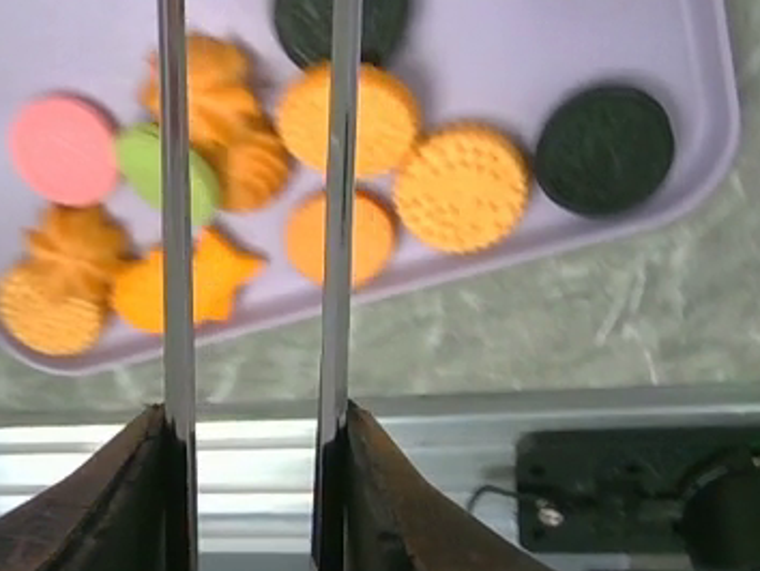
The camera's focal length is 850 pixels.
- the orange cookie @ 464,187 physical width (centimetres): 4.4
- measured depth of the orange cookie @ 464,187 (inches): 11.9
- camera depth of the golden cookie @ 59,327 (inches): 14.5
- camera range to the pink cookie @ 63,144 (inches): 12.8
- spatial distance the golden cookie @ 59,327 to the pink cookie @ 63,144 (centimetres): 8.4
